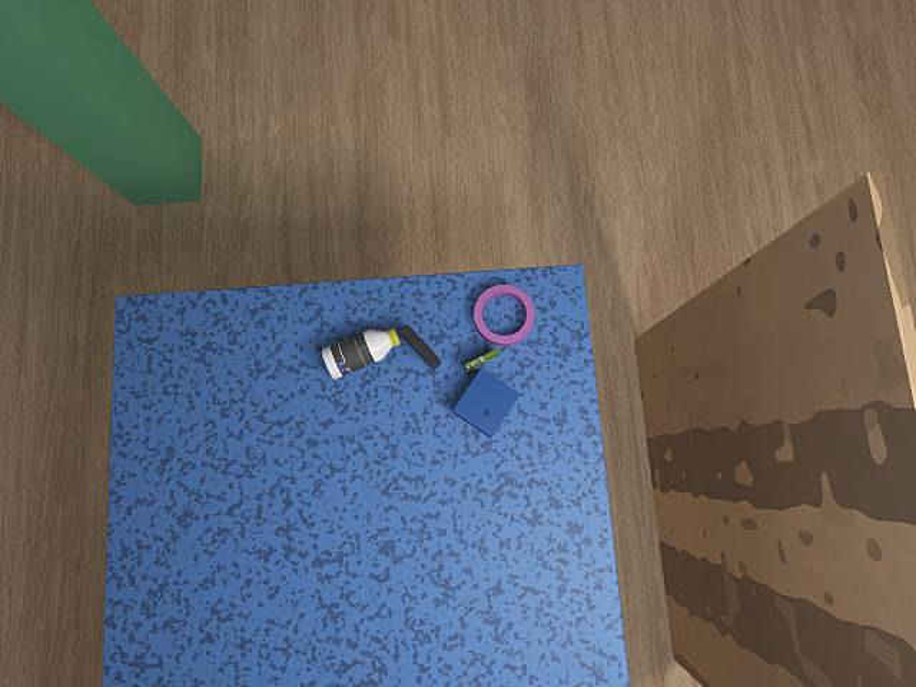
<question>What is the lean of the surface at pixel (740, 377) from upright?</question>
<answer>0°</answer>
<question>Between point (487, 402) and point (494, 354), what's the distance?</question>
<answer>8.0 cm</answer>
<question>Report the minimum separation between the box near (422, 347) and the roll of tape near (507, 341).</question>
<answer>8.3 cm</answer>
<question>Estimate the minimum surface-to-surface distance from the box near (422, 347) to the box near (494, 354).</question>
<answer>4.0 cm</answer>
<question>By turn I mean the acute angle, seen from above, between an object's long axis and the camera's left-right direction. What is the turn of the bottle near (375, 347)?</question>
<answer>23°</answer>
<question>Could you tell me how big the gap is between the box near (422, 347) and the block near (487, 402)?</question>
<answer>6.2 cm</answer>
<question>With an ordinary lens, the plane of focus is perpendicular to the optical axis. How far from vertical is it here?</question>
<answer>79°</answer>
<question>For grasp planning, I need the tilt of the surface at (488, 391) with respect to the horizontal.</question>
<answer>0°</answer>
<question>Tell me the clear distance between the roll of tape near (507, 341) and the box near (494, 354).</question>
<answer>1.1 cm</answer>
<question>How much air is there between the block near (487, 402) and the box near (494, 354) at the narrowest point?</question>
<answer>0.9 cm</answer>
